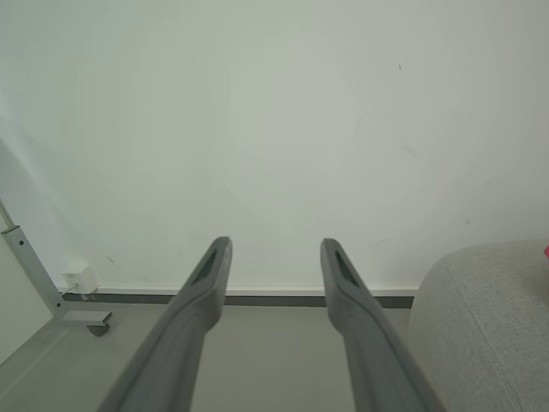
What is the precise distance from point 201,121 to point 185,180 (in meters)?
0.16

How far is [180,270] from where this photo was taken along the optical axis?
2.844 ft

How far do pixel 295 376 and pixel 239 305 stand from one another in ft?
1.02

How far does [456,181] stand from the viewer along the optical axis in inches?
23.45

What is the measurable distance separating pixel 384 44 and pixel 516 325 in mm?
501

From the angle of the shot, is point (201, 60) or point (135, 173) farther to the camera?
point (135, 173)

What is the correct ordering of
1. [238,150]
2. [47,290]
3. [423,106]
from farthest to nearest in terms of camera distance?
[47,290] > [238,150] > [423,106]

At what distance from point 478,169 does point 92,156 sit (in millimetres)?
946

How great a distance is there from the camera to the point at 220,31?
58.6cm

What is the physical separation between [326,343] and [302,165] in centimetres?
45.1

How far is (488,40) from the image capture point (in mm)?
492

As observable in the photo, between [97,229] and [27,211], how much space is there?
10.52 inches

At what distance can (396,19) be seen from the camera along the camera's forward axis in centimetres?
51.3

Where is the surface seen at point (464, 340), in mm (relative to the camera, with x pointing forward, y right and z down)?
(299, 217, 154)

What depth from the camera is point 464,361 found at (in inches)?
11.17

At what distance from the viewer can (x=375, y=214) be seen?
664 millimetres

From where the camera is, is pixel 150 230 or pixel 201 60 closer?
pixel 201 60

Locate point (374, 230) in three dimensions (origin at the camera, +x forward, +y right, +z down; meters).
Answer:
(0.680, 0.244, 0.061)

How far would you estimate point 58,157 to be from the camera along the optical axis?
79.6cm

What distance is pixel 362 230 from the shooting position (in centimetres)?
68.6

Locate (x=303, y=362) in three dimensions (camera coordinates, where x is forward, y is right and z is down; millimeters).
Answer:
(644, 70, 379)

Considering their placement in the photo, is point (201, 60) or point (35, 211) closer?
point (201, 60)

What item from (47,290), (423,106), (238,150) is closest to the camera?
(423,106)
